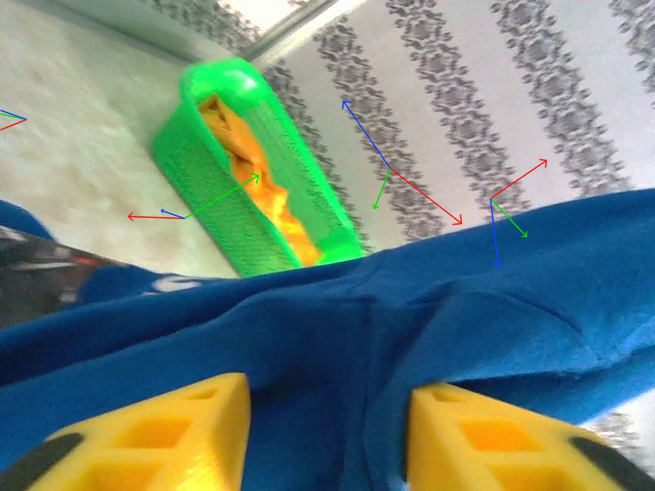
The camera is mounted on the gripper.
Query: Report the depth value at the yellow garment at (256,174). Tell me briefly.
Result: Estimated at 41.4cm.
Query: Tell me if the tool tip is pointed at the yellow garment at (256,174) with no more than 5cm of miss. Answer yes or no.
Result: No
